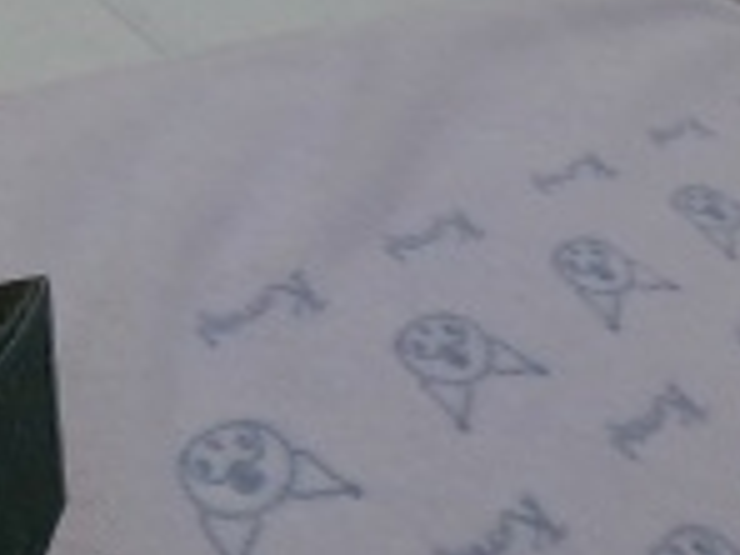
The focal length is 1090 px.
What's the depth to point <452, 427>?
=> About 19.8cm.
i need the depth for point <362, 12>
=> Point <362, 12> sits about 32.2cm away.
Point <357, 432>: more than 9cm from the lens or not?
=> yes
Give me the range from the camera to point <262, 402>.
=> Its depth is about 18.9cm.
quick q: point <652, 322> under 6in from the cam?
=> no
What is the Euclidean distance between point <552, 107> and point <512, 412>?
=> approx 12.9cm
